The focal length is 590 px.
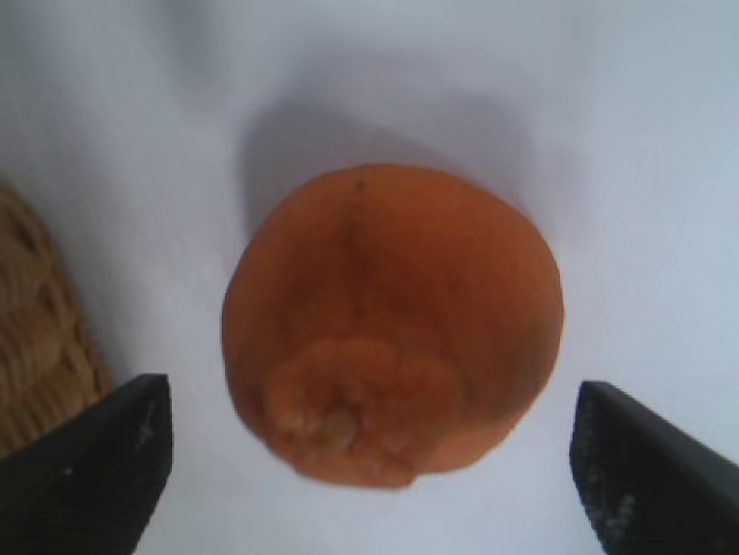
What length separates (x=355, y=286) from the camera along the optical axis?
12.7 centimetres

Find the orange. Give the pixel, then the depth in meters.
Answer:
[392,337], 0.120 meters

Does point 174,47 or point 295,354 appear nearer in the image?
point 295,354

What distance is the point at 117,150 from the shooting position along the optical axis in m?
0.178

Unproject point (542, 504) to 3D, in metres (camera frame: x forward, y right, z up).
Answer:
(0.197, 0.056, -0.079)

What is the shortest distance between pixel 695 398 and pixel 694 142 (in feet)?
0.245

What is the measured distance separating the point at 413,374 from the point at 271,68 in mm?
95

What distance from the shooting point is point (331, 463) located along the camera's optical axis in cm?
12.0

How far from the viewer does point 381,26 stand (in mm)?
154

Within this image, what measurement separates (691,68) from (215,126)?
0.125m

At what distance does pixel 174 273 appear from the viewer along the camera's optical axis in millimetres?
189

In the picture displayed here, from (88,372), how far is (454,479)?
12.4 centimetres

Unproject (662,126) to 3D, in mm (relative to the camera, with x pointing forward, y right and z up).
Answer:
(151, 73, 35)

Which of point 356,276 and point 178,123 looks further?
point 178,123

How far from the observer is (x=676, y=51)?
14.5 centimetres

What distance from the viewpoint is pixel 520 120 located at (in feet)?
0.511

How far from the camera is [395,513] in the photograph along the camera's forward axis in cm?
21.0
